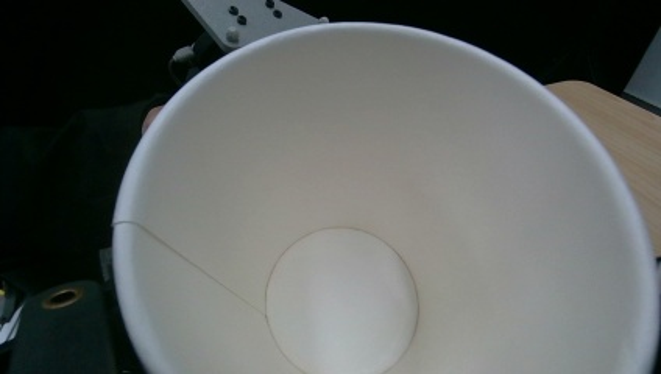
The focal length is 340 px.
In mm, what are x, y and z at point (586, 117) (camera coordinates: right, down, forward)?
(338, -91, 443)

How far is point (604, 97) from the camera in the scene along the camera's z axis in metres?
0.477

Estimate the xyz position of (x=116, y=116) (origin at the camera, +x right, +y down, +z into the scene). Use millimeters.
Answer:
(-172, -57, 271)

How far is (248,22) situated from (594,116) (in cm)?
47.6

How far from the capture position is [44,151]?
271 millimetres

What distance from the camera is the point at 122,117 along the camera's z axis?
0.885ft

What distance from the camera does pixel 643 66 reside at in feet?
4.265

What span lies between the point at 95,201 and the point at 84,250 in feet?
0.219

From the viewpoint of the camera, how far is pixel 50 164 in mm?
269

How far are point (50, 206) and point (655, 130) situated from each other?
645mm

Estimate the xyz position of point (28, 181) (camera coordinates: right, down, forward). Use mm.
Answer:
(-241, -4, 270)

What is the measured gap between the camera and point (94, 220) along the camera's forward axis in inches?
11.35

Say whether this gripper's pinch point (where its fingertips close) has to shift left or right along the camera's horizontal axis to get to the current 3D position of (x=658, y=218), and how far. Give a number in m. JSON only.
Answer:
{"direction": "right", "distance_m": 0.291}

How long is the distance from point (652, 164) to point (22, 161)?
0.601 m

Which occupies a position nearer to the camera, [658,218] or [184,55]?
[184,55]

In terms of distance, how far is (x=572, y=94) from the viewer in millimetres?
492

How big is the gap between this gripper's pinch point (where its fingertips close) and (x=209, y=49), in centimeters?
12.3

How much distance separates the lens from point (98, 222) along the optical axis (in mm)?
290

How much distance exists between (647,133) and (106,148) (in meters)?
0.578

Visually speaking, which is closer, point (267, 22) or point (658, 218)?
point (267, 22)

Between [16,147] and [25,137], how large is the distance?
0.034 feet

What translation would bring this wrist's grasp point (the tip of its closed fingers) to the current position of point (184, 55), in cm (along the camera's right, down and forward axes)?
(-9.3, -8.2, 8.2)

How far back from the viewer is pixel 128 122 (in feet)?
0.876
